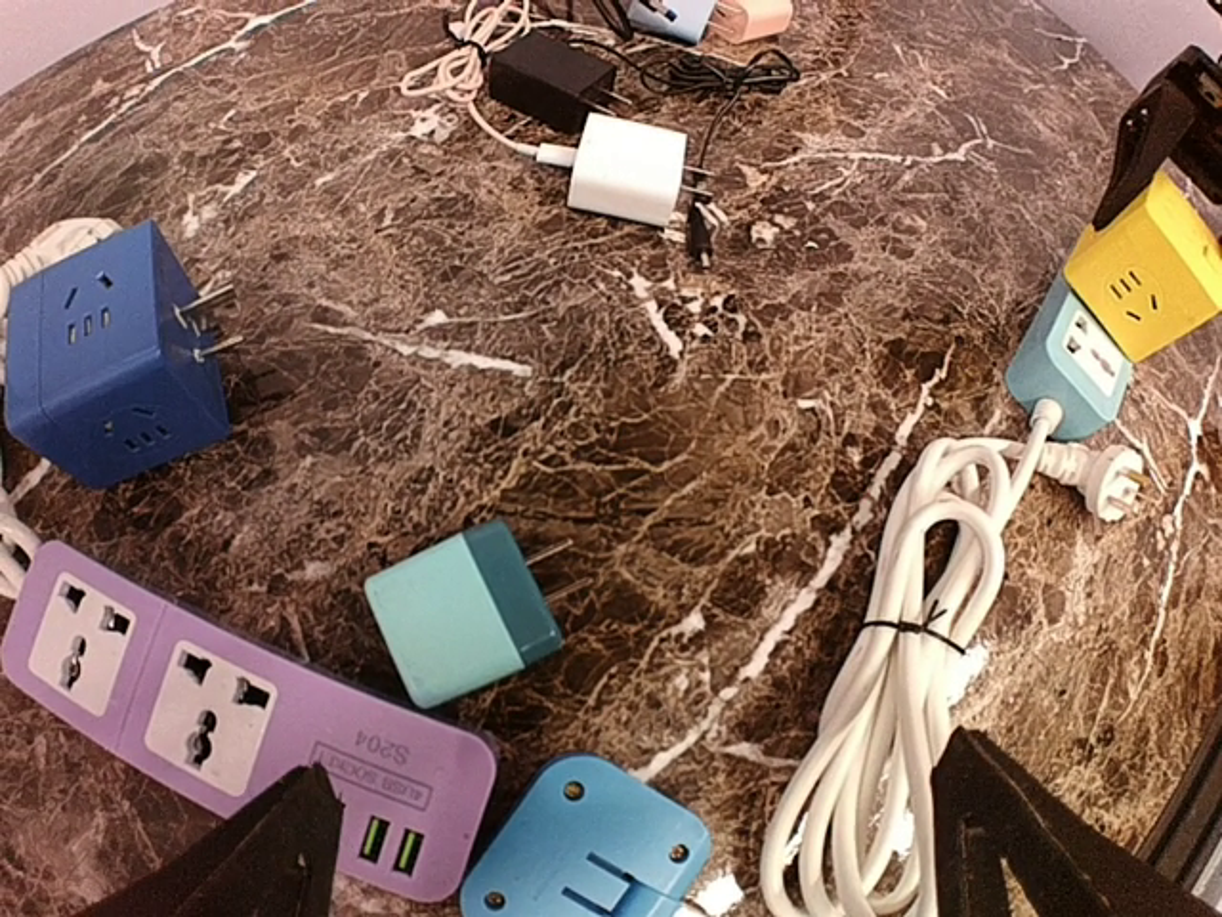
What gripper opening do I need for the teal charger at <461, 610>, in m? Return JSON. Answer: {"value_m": 0.044}
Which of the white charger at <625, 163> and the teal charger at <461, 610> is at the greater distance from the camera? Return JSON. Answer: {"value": "white charger"}
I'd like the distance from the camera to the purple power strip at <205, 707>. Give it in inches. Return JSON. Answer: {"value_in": 5.7}
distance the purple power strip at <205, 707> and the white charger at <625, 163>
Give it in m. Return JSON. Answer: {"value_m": 0.233}
